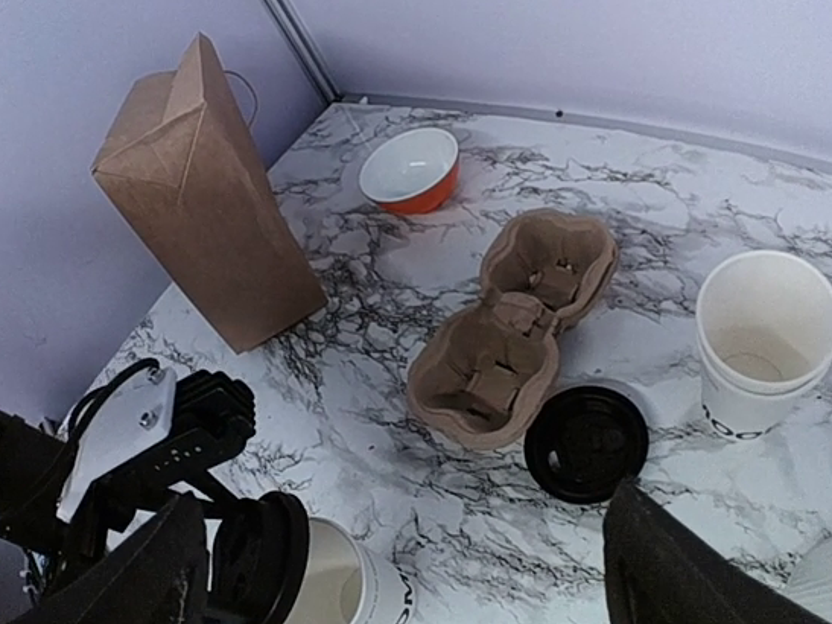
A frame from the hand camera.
**Question:** If the arms must not cross, with one working from the image's left and the other from its right, which object goes to the right arm, the brown pulp cup carrier at <511, 327> or the lid at <253, 559>?
**Answer:** The brown pulp cup carrier

**Question:** Passing an item from the spot of the brown pulp cup carrier at <511, 327> to the spot of the lid at <253, 559>, which image direction does it move: right or left?
**Answer:** Left

**Question:** If the two vertical halves of the frame changed places, would the part of the brown paper bag at <207, 197> be found to the right of the centre line?
**Answer:** Yes

